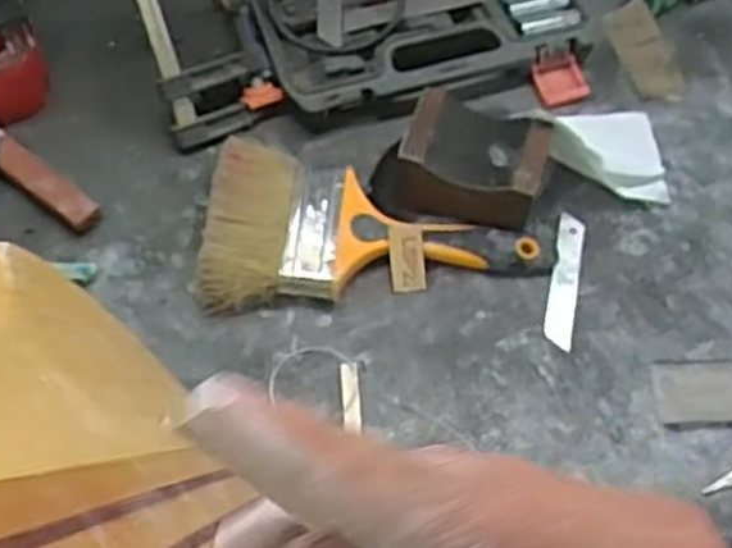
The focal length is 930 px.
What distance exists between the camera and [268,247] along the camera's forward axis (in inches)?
23.73

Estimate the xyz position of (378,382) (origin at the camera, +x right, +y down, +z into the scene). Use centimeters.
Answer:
(0.8, 6.9, 59.3)

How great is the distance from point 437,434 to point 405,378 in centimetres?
4.2

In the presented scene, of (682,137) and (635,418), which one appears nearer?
(635,418)

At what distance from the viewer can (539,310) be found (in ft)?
2.046

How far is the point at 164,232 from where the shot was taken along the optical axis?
0.637 m

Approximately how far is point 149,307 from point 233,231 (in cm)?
7.5

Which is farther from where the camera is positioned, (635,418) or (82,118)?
(82,118)

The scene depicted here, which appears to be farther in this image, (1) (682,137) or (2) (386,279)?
(1) (682,137)

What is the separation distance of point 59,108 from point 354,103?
21.3 centimetres

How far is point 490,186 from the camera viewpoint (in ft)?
1.989

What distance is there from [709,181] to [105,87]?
447mm

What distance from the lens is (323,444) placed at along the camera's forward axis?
159 millimetres

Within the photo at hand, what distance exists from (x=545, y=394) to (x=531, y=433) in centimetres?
2.8

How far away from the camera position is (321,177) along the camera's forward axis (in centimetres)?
63.2

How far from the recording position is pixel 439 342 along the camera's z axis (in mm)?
606

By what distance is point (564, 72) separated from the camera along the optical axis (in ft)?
2.306

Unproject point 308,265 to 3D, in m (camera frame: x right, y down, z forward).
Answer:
(-0.037, -0.005, 0.595)

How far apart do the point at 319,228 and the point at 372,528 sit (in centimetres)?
46.5

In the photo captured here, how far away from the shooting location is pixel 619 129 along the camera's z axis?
2.257 ft

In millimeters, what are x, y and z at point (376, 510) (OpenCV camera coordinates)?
(2, 39, 156)
